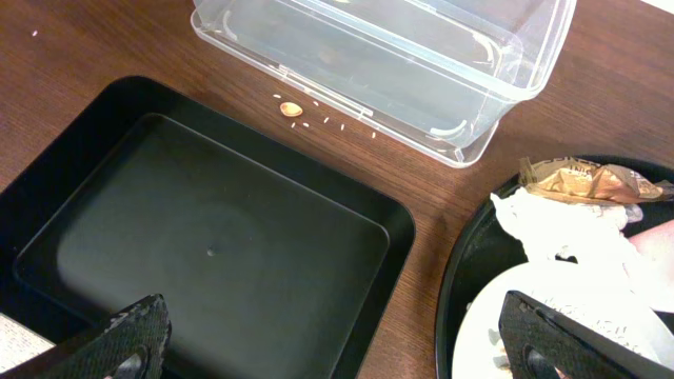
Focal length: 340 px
Query: What direction, left or right, puts the gripper in line with the black rectangular tray at (164, 204)? Use a full sentence.
Result: Relative to my fingers, the black rectangular tray at (164, 204) is on my left.
Query: From the jaws, how far left or right is the small black tray at (488, 252)? Use a full sentence.
Result: Laterally, the small black tray at (488, 252) lies away from the gripper tips by 13 centimetres to the right.
Query: how far is the black rectangular tray at (164, 204) in front of gripper along the direction its pointing
Use a full sentence.
Result: Moving straight along its axis, the tool tip reaches the level of the black rectangular tray at (164, 204) after 18 centimetres.
